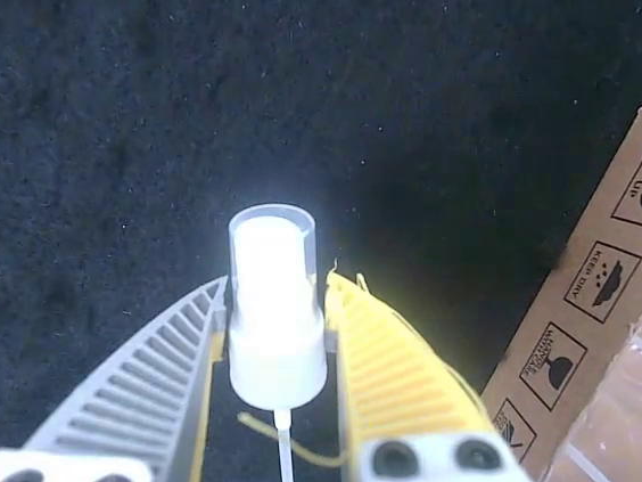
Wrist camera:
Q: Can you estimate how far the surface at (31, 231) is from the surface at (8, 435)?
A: Approx. 7.9 centimetres.
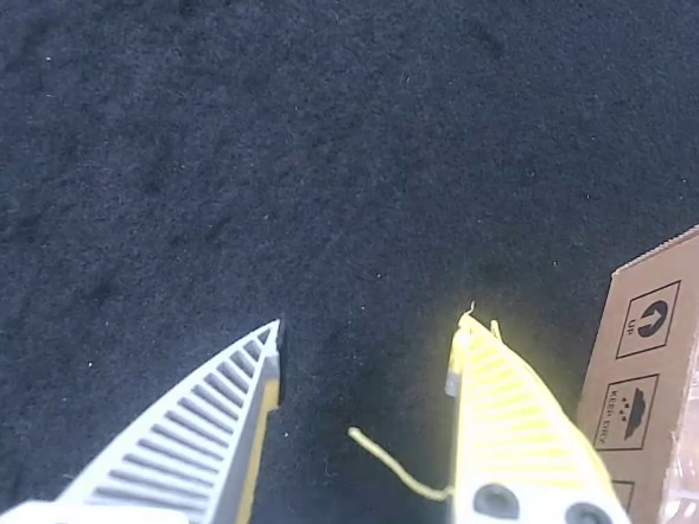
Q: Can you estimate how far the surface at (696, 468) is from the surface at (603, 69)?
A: Approx. 15.9 centimetres.
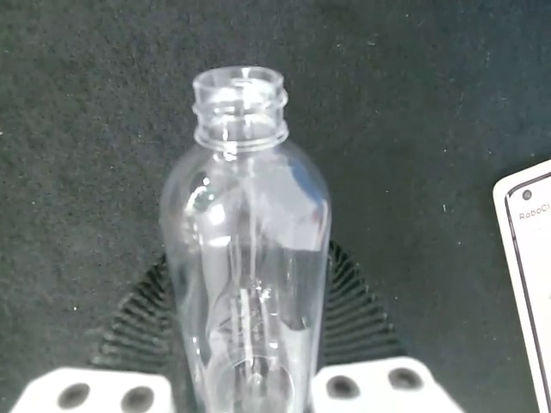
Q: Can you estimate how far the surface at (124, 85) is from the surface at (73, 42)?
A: Approx. 2.6 centimetres.
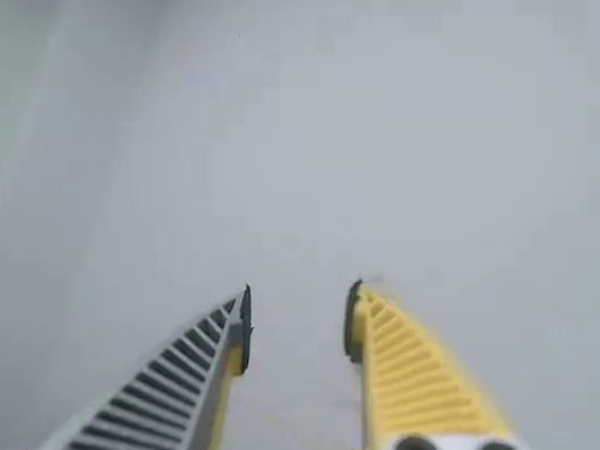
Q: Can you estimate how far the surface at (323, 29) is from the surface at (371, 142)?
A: Approx. 18.8 centimetres.
